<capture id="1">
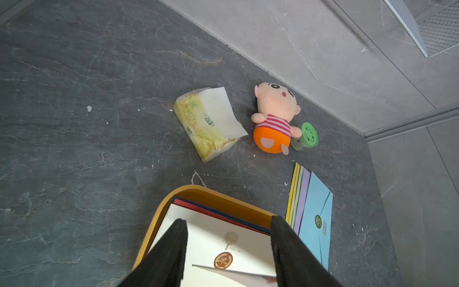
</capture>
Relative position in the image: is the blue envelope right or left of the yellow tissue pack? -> right
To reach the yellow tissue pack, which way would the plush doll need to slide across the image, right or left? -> left
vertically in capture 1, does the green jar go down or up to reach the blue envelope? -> down
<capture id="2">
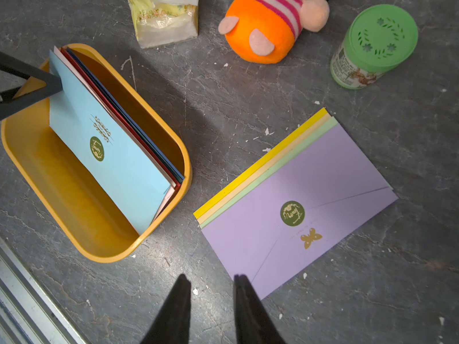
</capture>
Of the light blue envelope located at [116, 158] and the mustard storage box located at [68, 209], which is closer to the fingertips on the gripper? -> the light blue envelope
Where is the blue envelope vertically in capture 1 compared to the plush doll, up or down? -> down
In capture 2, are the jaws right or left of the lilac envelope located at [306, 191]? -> left
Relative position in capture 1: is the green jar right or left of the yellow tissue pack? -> right
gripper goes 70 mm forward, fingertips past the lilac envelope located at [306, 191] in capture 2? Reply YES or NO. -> NO
